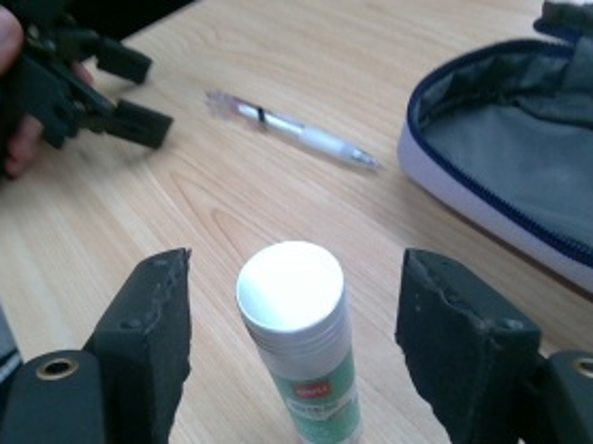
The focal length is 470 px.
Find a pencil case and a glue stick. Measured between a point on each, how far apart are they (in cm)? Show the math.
Pencil case: pixel (577, 161), depth ≈ 22.1 cm
Glue stick: pixel (297, 344), depth ≈ 9.5 cm
Offset in the image plane ≈ 15.9 cm
Depth offset = 22.1 - 9.5 = 12.6 cm
Total distance = √(offset in the image plane² + depth offset²) = √(15.9² + 12.6²) = 20.3 cm
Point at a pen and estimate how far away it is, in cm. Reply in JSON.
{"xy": [291, 129], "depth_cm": 28.7}
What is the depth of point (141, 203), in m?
0.29
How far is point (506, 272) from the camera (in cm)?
20.3
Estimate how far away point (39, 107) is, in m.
0.27
